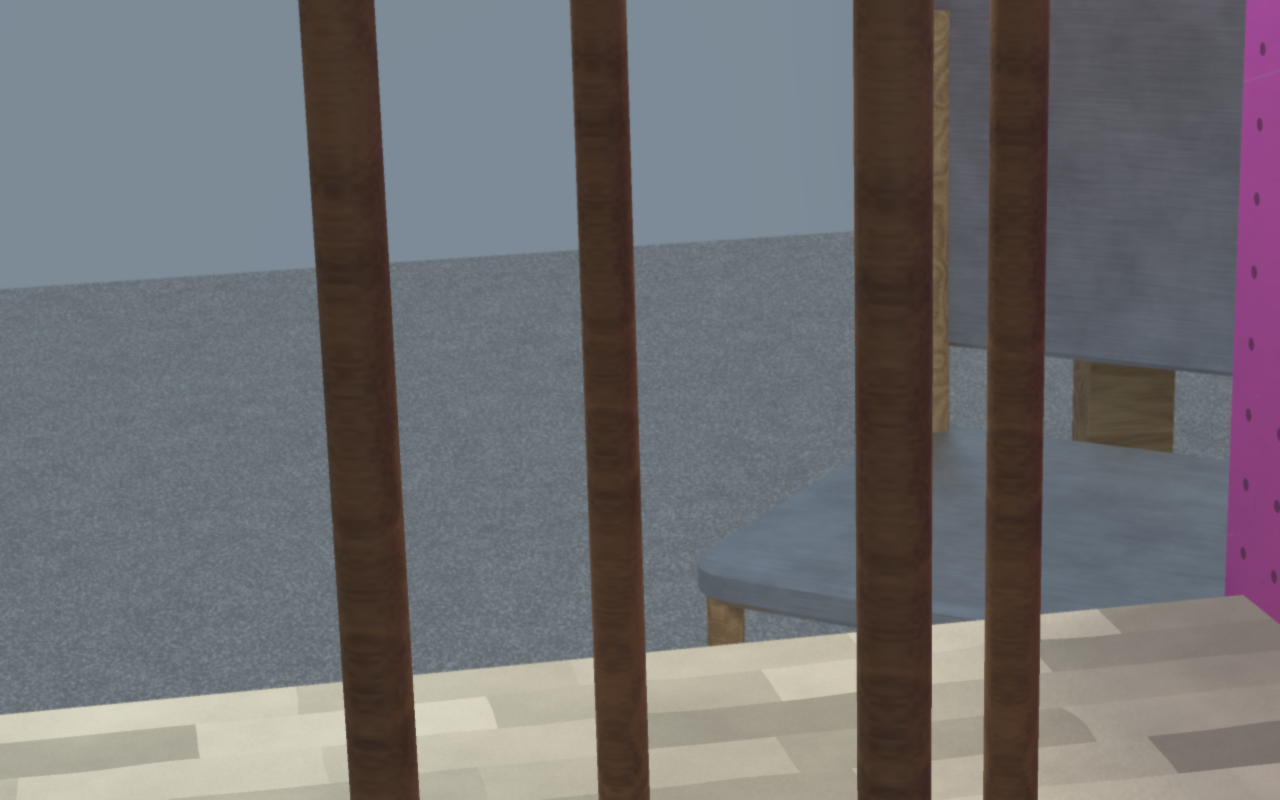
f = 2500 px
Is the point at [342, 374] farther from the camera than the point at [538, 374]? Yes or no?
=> No.
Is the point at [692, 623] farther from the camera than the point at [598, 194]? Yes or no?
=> Yes.
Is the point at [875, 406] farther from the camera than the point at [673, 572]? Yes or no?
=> No.
